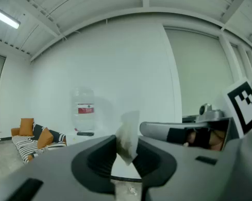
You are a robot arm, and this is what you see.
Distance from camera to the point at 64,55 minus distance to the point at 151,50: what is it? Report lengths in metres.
About 0.299 meters.

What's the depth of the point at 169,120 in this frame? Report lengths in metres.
About 0.817 meters.

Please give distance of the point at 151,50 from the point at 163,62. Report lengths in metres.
About 0.245 meters.

